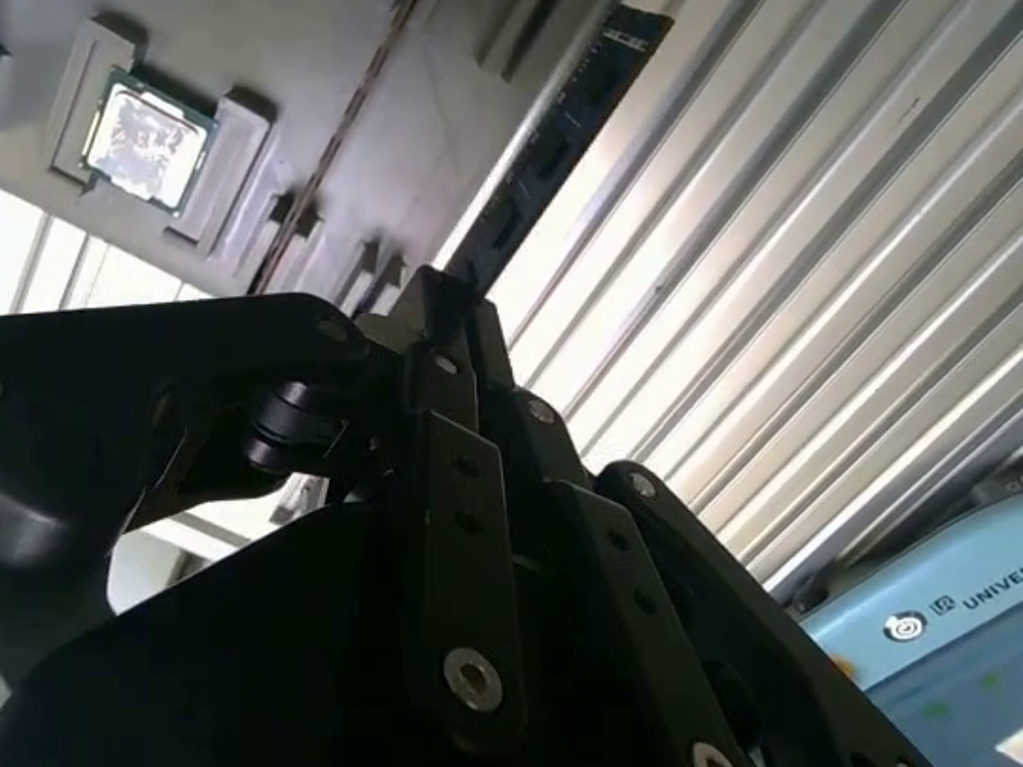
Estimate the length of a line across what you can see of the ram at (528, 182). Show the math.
True size ~ 5.9 cm
Edges: (462, 279), (646, 11)
Apparent size = sqrt((646 - 462)**2 + (279 - 11)**2) = 325 px
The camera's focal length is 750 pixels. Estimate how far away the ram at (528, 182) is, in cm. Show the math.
Depth = focal length * true size / apparent size = 750 * 5.9 / 325 = 13.6 cm
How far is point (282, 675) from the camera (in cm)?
6.5
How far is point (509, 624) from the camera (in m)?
0.070
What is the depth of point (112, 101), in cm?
24.1
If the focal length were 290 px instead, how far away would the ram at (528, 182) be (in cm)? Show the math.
Depth = focal length * true size / apparent size = 290 * 5.9 / 325 = 5.3 cm
